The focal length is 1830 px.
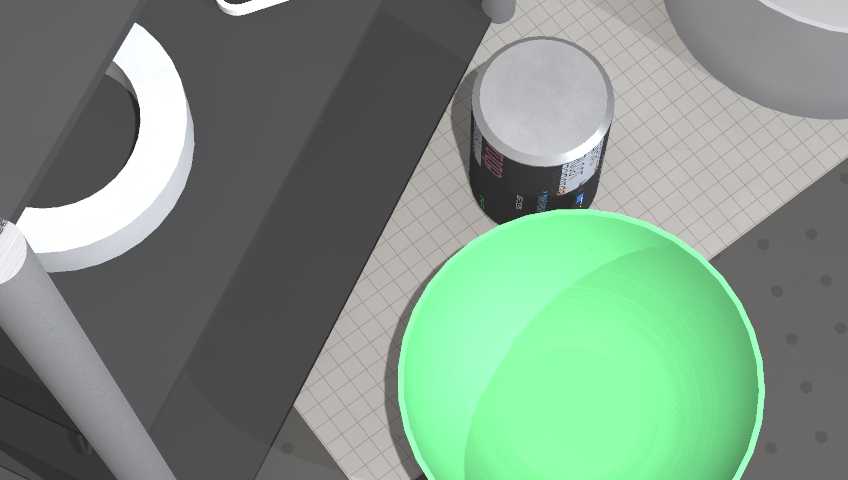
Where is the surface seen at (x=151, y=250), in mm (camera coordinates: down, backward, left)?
(4, -768, 114)

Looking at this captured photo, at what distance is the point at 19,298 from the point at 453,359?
491mm

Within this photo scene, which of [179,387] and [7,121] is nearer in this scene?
[7,121]

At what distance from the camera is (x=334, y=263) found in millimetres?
1027

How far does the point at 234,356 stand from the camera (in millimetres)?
1009

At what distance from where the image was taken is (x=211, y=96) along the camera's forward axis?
792mm

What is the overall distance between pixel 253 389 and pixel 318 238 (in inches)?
3.70

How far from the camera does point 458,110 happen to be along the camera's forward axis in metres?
1.064

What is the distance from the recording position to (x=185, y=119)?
762 millimetres

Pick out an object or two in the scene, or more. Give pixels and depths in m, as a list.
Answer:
- can (538, 128): 0.940 m

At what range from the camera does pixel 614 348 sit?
1008 millimetres

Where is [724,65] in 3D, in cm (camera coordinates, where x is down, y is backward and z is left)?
(-10.0, -104.8, -17.2)

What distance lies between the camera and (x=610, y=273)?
3.269 feet

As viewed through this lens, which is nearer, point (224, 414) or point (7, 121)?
point (7, 121)

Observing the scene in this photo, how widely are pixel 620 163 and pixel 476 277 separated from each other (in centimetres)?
12.8

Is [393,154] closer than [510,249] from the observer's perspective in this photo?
No

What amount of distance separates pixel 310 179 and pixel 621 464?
0.781ft

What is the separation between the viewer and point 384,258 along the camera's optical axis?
1034 millimetres
